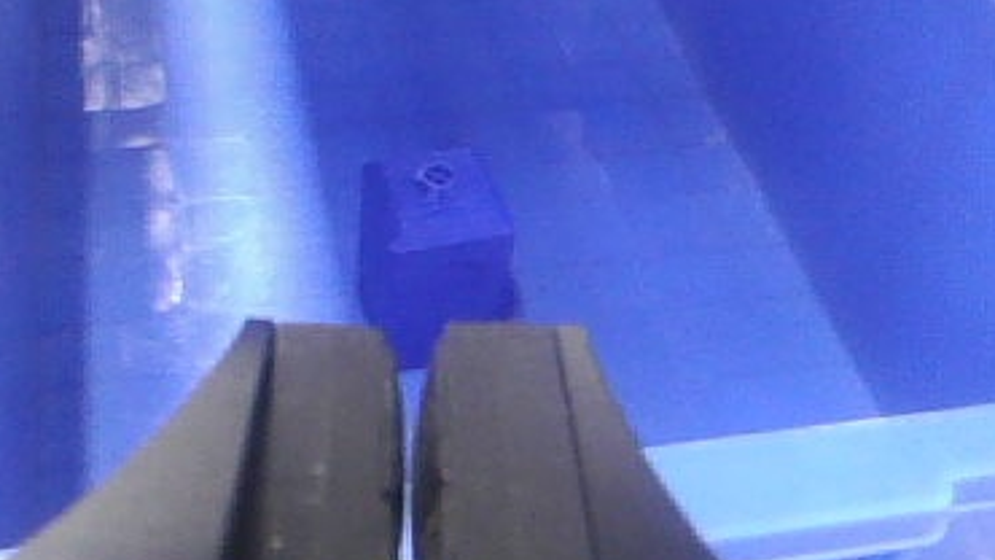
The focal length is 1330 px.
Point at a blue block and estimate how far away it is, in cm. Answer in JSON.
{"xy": [434, 222], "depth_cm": 45.9}
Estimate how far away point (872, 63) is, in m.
0.481
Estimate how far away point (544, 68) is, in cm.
63.6
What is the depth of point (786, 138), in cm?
54.7
